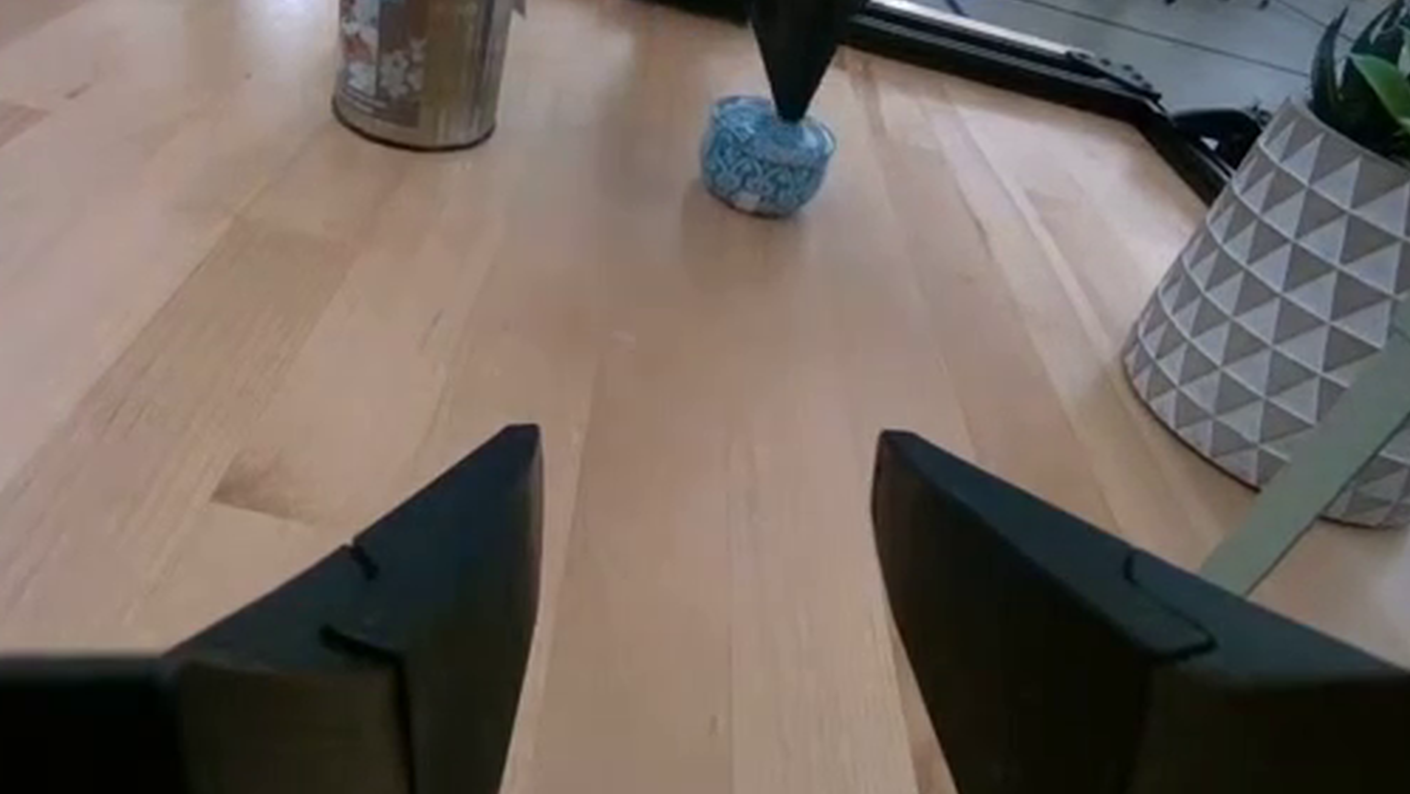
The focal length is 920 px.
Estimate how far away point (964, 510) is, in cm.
8.3
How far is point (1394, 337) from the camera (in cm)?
19.7
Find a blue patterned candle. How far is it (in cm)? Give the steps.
Position in the image: (764, 153)
Edge pixels: (703, 138), (821, 177)
Span in the image = √((821 - 703)² + (177 - 138)²) = 124 px
Physical span ≈ 5.9 cm
Depth = focal length × physical span / span in the image = 920 × 5.9 / 124 = 43.8 cm
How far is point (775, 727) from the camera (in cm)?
22.8
